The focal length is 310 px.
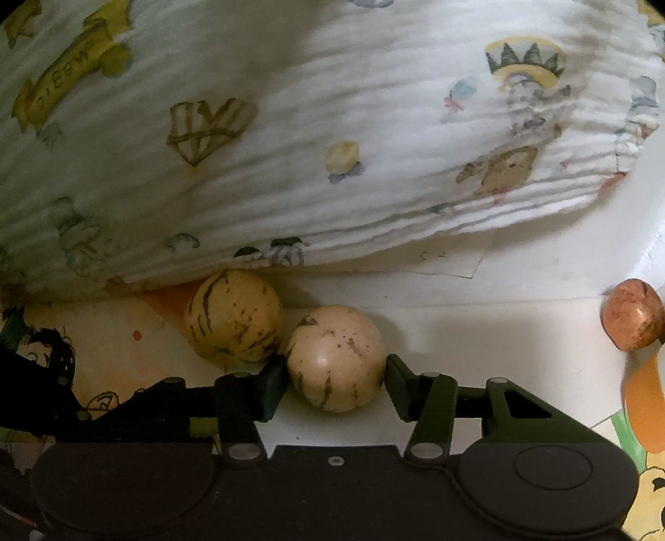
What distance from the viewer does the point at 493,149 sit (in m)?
0.098

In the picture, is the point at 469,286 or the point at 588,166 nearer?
the point at 588,166

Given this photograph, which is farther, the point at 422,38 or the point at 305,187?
the point at 305,187

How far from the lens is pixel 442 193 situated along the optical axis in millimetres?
116

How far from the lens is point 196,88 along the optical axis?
79 mm

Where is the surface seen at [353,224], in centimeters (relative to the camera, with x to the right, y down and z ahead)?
(0.7, -2.6, 12.8)

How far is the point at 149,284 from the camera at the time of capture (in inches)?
5.89

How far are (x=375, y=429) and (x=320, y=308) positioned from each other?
0.219 feet

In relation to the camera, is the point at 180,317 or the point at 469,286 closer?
the point at 180,317

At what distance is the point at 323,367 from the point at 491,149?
109 millimetres

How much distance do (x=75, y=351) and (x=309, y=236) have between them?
0.172 m

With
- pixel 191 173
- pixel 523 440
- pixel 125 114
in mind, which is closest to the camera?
pixel 523 440

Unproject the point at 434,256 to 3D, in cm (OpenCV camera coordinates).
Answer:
(5.9, -1.8, 17.9)

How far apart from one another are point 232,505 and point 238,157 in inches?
4.38

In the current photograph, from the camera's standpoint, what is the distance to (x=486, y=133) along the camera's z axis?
0.093 metres

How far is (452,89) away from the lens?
85mm

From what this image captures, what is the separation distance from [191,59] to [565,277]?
26.8cm

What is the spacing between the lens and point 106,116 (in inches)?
2.91

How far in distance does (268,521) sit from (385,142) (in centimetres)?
11.4

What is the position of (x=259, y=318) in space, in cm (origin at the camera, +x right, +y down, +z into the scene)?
(-3.4, 1.4, 13.7)

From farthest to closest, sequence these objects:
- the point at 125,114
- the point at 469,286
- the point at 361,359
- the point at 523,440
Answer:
the point at 469,286, the point at 361,359, the point at 125,114, the point at 523,440

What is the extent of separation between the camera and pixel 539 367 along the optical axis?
0.171 m

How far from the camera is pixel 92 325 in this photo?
160 mm
